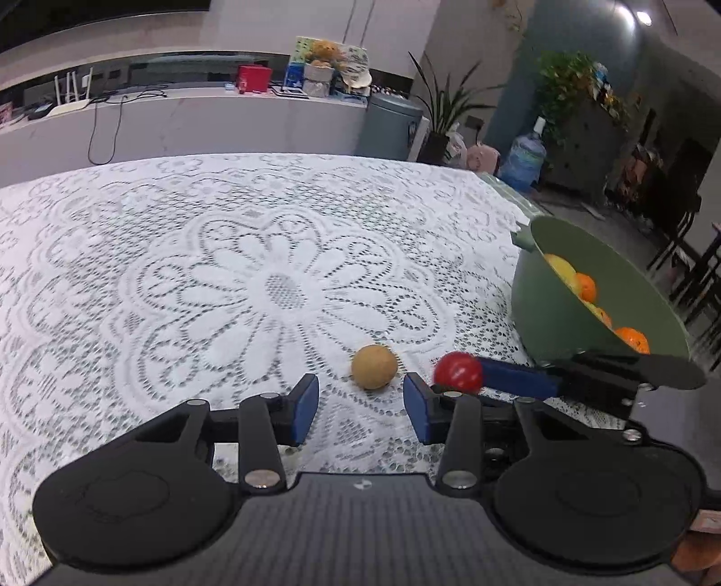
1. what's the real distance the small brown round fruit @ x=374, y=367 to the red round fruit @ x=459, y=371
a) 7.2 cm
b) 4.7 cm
b
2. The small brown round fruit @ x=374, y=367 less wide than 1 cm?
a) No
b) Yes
a
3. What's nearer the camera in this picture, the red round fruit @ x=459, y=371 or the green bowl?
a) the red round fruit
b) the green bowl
a
